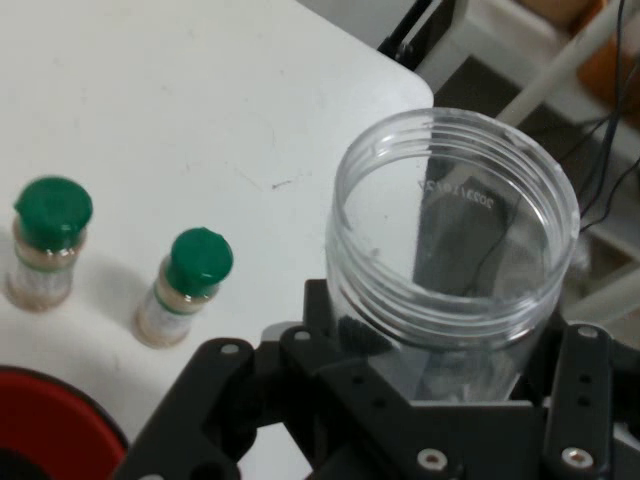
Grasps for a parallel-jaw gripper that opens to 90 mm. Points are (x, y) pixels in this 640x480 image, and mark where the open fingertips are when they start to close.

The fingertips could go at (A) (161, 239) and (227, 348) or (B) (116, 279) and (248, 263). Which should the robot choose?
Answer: B

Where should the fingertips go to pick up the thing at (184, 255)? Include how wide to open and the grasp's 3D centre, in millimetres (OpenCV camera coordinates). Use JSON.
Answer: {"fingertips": [[124, 283], [247, 280]], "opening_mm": 75, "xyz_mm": [-79, 26, 364]}

